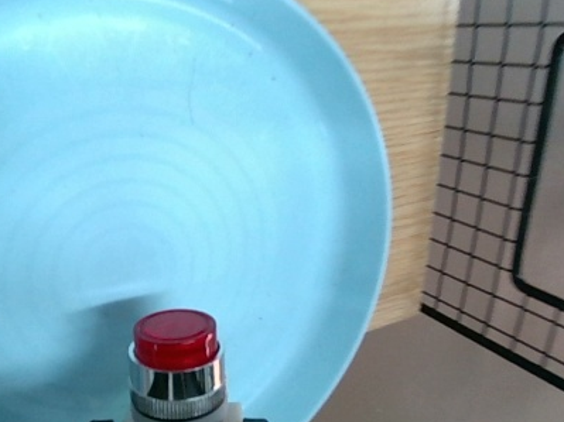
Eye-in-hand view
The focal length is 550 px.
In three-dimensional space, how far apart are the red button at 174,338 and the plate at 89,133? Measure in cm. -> 6.3 cm
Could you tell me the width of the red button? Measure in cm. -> 2.2 cm
